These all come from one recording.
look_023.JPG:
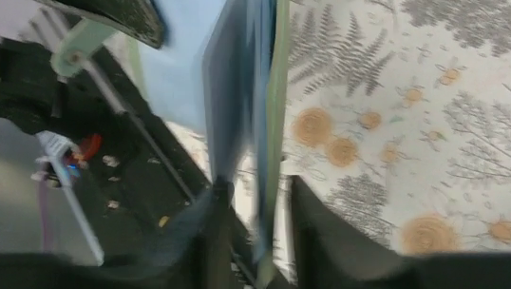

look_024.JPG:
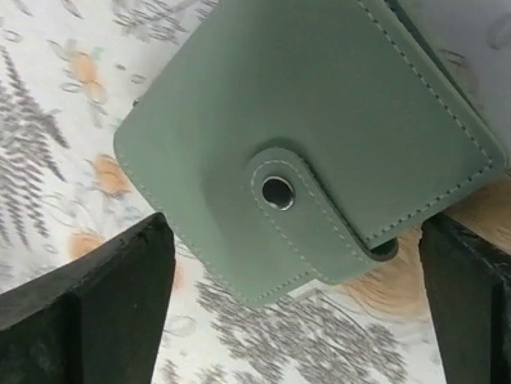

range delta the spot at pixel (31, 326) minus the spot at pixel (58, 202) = -7.0 inches
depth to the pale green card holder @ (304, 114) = 5.1 inches
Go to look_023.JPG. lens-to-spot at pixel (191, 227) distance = 3.8 inches
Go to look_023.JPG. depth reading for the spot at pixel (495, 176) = 12.3 inches
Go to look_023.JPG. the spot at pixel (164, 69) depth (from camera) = 7.7 inches
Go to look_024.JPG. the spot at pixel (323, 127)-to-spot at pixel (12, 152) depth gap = 5.3 inches
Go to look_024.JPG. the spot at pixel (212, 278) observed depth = 8.5 inches
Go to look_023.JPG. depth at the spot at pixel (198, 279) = 3.4 inches
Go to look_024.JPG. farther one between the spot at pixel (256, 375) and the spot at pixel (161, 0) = the spot at pixel (256, 375)
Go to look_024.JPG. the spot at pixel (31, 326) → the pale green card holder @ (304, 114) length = 2.9 inches
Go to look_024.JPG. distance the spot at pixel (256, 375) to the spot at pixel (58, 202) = 4.6 inches
